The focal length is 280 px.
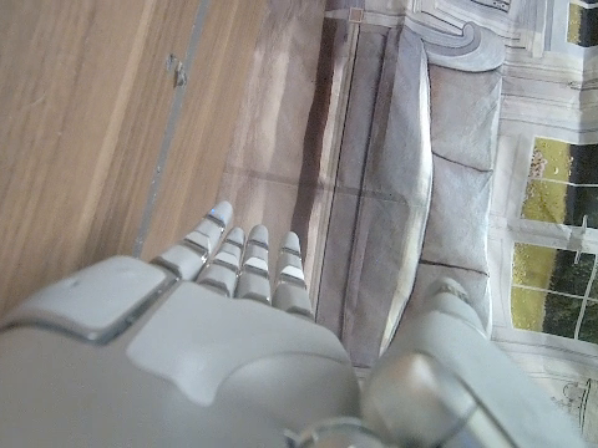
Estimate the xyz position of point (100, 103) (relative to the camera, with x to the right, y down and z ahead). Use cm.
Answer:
(-11.6, -6.5, 15.4)

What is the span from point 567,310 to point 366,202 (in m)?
0.429

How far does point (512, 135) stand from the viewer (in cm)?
58.3

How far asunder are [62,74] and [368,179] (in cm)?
46.7

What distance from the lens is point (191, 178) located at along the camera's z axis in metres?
0.343

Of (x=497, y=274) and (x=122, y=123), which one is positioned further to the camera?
(x=497, y=274)

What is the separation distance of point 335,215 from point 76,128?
430 millimetres

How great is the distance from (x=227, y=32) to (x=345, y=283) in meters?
0.409

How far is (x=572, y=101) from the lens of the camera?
23.47 inches

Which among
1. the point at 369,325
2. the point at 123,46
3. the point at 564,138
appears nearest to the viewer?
the point at 123,46

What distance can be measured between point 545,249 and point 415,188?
28.4 centimetres

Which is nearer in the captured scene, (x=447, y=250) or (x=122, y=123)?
(x=122, y=123)

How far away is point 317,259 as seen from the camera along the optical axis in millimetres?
518

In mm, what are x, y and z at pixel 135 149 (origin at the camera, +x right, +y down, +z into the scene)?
(-124, -52, 201)

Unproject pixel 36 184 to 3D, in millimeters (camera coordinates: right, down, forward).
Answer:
(-125, -17, 122)

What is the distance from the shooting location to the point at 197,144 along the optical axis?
1.118ft

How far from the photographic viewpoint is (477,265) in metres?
0.535

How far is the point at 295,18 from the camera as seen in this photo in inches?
21.93

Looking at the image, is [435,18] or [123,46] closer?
[123,46]

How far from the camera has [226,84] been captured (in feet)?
1.329

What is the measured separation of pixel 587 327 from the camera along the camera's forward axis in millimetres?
559

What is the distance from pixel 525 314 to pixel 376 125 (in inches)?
17.46

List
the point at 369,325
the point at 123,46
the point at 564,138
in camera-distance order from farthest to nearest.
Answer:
the point at 564,138 > the point at 369,325 > the point at 123,46
